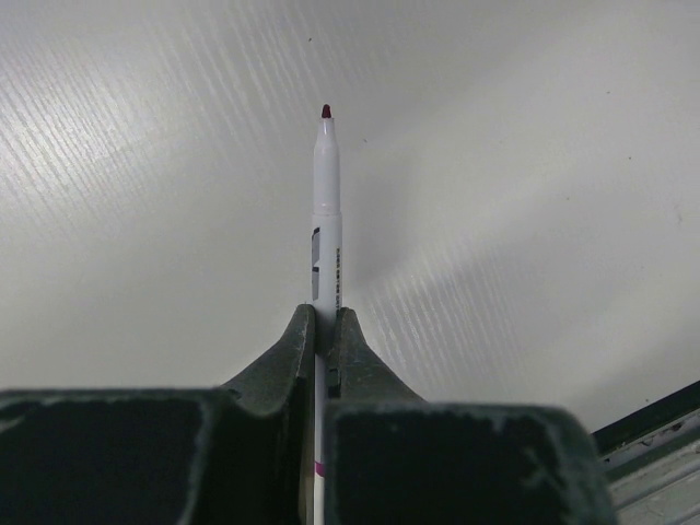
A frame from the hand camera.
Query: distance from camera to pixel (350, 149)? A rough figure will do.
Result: Approx. 19 cm.
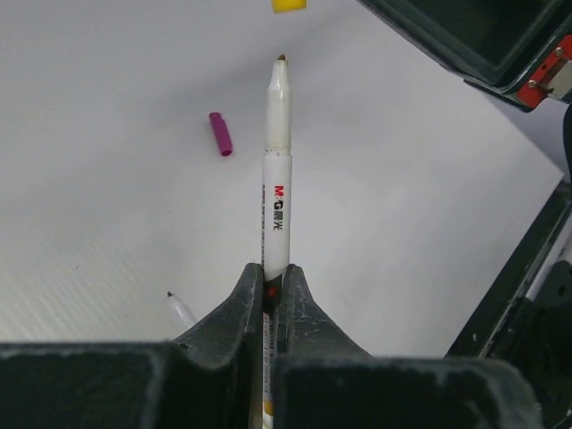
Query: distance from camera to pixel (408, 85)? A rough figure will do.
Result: Approx. 52 cm.
